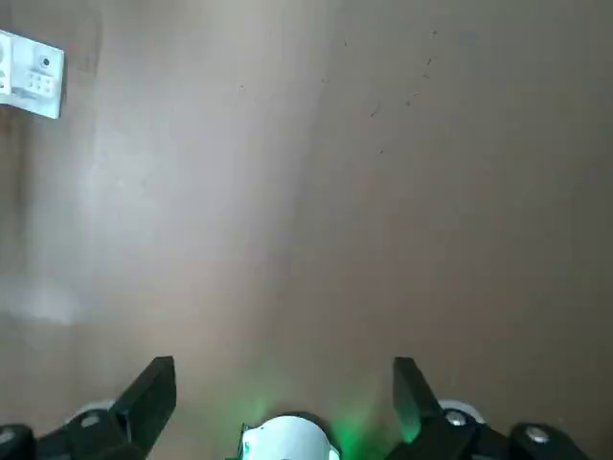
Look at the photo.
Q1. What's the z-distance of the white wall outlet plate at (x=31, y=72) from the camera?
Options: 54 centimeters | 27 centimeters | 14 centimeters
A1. 54 centimeters

